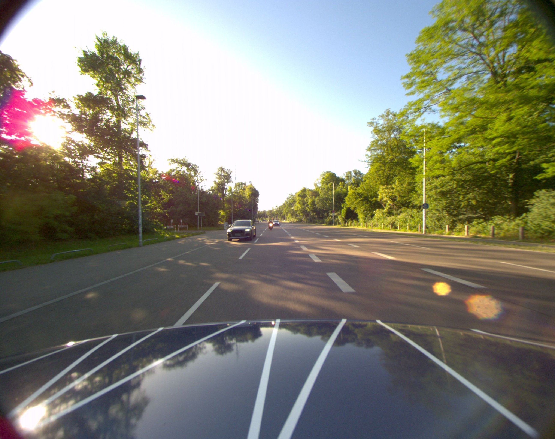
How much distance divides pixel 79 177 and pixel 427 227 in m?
30.8

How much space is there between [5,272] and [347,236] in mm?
18081

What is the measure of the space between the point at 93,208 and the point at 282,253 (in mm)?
15392

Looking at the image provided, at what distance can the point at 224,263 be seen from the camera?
7836 mm

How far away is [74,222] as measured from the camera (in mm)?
13423

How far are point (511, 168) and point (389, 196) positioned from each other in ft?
50.3

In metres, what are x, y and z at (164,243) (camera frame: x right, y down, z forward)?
(-9.22, 1.78, 15.72)

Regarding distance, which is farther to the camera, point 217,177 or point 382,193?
point 217,177

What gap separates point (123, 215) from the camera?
62.5 feet

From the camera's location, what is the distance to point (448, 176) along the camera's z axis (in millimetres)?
17936

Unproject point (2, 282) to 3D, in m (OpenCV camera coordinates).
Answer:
(-8.54, 1.88, 6.03)

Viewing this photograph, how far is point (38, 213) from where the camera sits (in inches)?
429

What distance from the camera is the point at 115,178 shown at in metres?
20.8

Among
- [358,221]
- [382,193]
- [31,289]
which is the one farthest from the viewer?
[358,221]

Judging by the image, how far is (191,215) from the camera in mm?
36246

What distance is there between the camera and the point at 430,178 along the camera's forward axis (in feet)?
67.3

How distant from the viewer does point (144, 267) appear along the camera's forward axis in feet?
24.3

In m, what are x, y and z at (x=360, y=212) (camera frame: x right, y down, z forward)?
(14.72, -1.62, 35.06)

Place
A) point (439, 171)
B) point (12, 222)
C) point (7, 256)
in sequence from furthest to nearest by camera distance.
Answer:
point (439, 171) > point (12, 222) > point (7, 256)

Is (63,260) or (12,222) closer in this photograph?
(63,260)

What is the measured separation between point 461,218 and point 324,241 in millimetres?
13386

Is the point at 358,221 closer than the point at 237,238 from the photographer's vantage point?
No

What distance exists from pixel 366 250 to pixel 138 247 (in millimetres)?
14309
